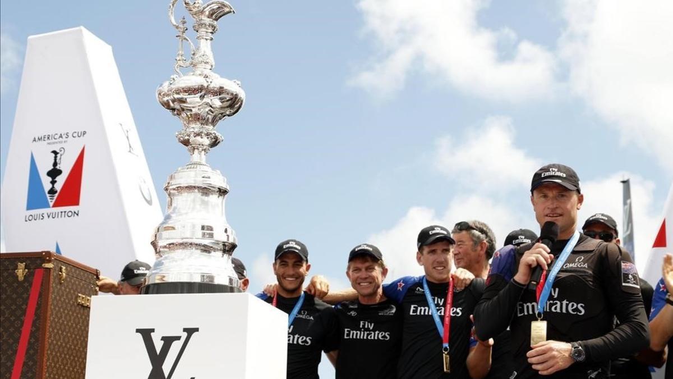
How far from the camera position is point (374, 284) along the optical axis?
203 inches

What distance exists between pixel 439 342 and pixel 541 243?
4.69ft

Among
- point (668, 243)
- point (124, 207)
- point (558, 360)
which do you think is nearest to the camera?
point (558, 360)

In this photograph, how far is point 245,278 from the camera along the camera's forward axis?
5.89m

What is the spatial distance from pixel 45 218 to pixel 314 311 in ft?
14.5

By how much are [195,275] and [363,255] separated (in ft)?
10.1

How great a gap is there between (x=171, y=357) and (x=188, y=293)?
18cm

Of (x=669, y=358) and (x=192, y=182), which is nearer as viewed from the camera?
(x=192, y=182)

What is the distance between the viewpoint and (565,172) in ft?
12.4

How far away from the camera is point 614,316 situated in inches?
142

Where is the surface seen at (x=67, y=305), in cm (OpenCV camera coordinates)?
(-88, 38, 246)

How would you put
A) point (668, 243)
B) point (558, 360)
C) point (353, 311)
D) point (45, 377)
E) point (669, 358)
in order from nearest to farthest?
point (45, 377)
point (558, 360)
point (669, 358)
point (353, 311)
point (668, 243)

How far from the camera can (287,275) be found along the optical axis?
5.23m

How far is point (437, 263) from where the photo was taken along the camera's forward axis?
4.96 meters

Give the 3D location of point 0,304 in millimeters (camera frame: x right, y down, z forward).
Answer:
(-1085, 370, 2438)

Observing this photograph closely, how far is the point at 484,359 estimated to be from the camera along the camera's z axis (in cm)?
455

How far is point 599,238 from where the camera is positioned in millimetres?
4977

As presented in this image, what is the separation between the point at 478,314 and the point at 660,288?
1.48m

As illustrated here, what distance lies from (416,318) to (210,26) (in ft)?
9.40

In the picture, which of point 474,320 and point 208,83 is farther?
point 474,320

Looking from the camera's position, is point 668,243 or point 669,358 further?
point 668,243

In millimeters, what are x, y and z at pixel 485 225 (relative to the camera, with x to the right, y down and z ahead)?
(1119, 270, 5668)

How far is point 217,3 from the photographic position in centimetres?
254
